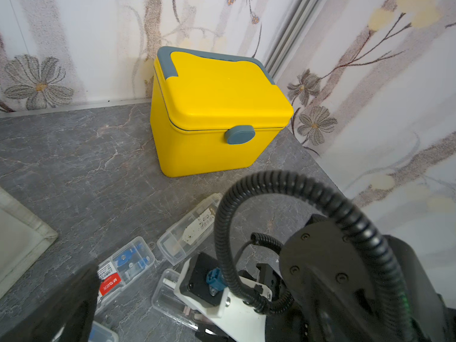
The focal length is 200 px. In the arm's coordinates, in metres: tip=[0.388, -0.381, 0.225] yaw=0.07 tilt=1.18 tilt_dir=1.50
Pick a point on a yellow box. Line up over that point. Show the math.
Yellow box: at (218, 100)
Going straight down, the gripper lands at: (147, 311)
Offset right in the image ≈ 0.041 m
Offset up in the image ≈ 0.212 m
Image right, in the arm's axes = (cos(yaw), sin(yaw)) = (cos(0.07), sin(0.07)) = (0.998, 0.070)
Image up, in the arm's axes = (-sin(yaw), cos(yaw)) = (-0.070, 0.998)
Move = offset right * image right + offset up * image up = 0.041 * (0.998, 0.070) + 0.212 * (-0.070, 0.998) = (0.026, 0.214) m
New position = tip + move = (0.388, -0.381) + (0.026, 0.214) = (0.414, -0.167) m
Distance to move = sqrt(0.026^2 + 0.214^2) = 0.216 m
Already lined up (within 0.02 m)? 0.216 >= 0.02, so no
